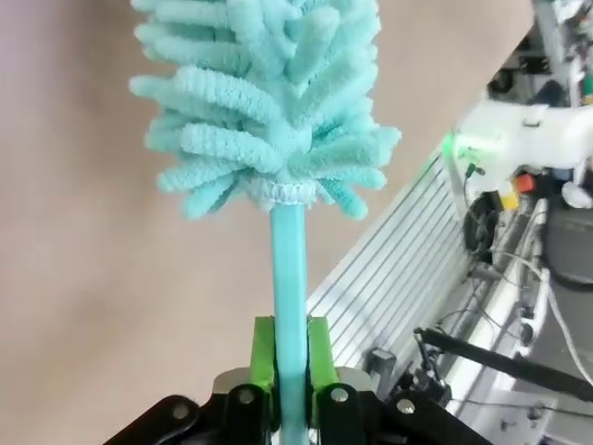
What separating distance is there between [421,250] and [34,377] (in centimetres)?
67.8

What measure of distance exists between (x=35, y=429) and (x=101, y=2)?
264 millimetres

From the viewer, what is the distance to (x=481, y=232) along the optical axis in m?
0.894

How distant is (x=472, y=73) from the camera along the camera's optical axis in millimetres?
487

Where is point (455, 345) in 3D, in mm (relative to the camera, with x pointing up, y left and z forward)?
(-178, -234, 548)

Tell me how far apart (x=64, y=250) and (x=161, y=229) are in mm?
62

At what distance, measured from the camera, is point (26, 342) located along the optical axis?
0.634 feet

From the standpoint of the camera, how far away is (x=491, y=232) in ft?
3.008

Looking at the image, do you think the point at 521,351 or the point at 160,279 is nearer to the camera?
the point at 160,279

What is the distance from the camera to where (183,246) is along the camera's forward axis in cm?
25.8

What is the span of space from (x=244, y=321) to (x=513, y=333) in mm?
907

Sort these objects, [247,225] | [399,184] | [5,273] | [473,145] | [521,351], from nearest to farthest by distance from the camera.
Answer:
[5,273]
[247,225]
[399,184]
[473,145]
[521,351]

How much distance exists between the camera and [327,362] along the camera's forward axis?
0.120 m

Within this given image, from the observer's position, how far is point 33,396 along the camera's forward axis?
198 mm

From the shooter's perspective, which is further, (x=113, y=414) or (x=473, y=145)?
(x=473, y=145)

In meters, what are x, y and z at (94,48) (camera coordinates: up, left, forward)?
(0.098, 0.111, 0.194)

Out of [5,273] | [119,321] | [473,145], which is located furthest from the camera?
[473,145]

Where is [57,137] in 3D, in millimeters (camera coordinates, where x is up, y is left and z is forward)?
(47, 128, 191)

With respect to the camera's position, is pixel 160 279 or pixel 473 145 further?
pixel 473 145

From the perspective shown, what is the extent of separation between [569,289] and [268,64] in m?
3.219

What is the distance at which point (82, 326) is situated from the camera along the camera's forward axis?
217 millimetres

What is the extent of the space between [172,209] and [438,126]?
0.330 metres

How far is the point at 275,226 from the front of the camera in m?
0.116
